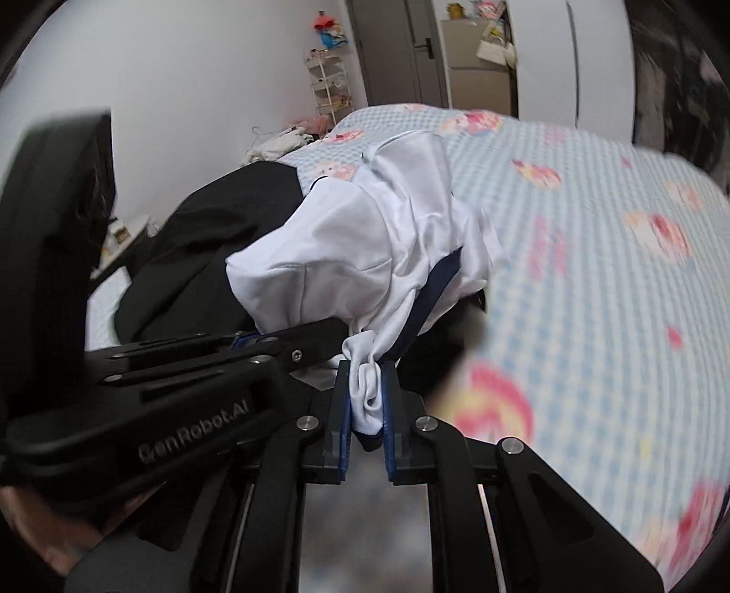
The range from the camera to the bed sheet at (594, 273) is thirty centimetres.
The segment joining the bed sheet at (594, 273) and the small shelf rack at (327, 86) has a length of two hundred forty-one centimetres.
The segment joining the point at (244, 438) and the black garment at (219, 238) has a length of twenty-seven centimetres.
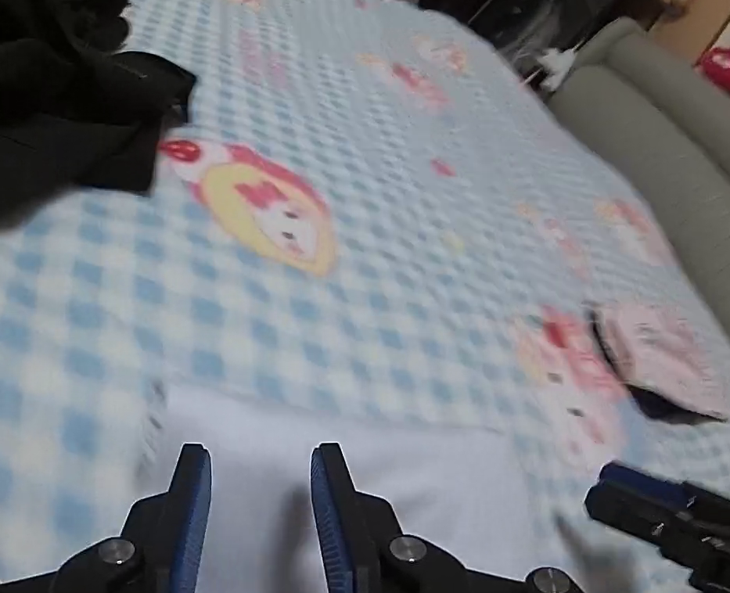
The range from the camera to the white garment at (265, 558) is thirteen centimetres.
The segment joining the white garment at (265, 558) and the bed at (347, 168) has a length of thirty-five centimetres.
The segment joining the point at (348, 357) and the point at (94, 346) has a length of thirteen centimetres.
